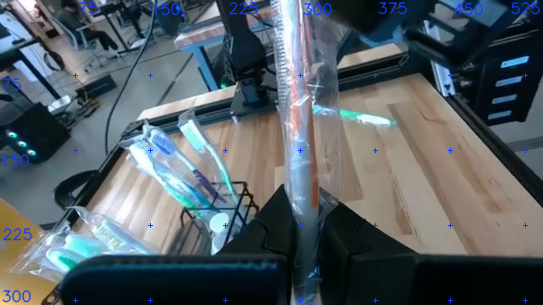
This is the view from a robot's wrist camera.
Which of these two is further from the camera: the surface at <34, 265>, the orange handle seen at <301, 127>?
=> The surface at <34, 265> is deeper.
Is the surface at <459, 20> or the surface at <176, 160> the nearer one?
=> The surface at <459, 20>, it seems.
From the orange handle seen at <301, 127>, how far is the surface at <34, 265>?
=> They're about 22.3 centimetres apart.
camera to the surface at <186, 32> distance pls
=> Roughly 159.9 centimetres from the viewpoint.
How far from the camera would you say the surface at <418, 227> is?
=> The surface at <418, 227> sits about 32.5 centimetres away.
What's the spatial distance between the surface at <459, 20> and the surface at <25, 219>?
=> Around 49.7 centimetres, point to point.
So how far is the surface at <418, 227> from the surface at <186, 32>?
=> Around 165.3 centimetres.
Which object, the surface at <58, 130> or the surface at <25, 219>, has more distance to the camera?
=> It would be the surface at <58, 130>.
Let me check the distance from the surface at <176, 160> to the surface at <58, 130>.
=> Around 371.6 centimetres.
